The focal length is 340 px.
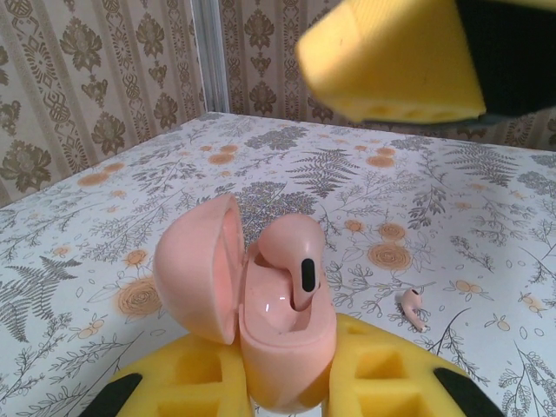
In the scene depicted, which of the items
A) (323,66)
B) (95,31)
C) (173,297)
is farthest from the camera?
(95,31)

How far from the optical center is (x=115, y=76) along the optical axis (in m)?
0.562

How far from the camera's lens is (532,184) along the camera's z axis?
0.424 m

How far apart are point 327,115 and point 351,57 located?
2.106 feet

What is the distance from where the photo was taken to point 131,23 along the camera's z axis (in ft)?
1.866

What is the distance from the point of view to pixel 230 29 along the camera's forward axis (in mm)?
707

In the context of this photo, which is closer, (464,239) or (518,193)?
(464,239)

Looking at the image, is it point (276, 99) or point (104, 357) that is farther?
point (276, 99)

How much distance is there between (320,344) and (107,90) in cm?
61.3

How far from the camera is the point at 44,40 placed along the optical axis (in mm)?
455

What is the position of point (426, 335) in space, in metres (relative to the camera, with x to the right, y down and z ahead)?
(0.105, 0.091, 0.241)

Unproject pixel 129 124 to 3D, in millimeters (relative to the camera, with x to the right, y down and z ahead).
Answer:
(-273, -152, 605)

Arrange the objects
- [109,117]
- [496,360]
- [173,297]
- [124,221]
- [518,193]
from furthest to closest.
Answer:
1. [109,117]
2. [518,193]
3. [124,221]
4. [496,360]
5. [173,297]

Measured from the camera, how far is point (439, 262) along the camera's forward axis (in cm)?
30.5

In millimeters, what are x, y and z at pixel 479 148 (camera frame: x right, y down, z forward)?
(313, -96, 528)

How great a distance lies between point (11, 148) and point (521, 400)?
23.23 inches

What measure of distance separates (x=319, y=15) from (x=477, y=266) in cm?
52.6

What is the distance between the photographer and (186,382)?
6.8 cm

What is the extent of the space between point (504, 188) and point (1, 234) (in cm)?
58.6

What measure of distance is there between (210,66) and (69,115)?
336 millimetres

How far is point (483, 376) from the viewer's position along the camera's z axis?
213 mm

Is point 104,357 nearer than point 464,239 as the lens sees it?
Yes

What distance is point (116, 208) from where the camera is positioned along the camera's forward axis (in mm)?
404
